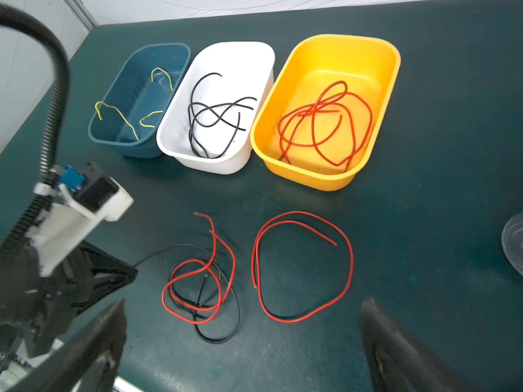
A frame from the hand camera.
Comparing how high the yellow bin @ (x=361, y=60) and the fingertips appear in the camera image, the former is higher.
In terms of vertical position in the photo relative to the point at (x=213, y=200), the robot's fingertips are further down.
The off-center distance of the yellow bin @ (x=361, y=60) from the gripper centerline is 20.3 centimetres right.
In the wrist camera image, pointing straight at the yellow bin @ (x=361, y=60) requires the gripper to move up.
